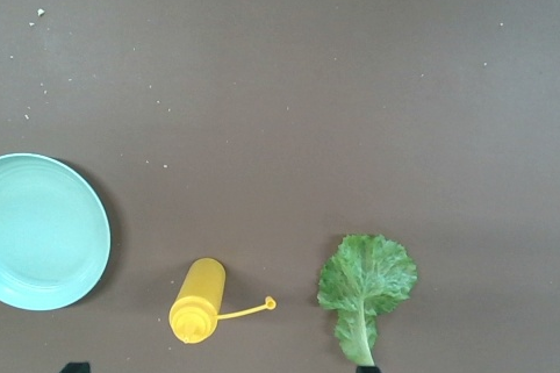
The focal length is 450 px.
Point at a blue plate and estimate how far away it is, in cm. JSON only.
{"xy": [30, 228], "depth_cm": 56.8}
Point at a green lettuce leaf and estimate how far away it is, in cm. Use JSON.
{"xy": [368, 277], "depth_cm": 55.5}
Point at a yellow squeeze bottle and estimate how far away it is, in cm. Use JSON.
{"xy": [193, 314], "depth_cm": 42.5}
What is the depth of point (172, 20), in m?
0.520
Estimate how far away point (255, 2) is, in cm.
51.3
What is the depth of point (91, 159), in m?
0.553
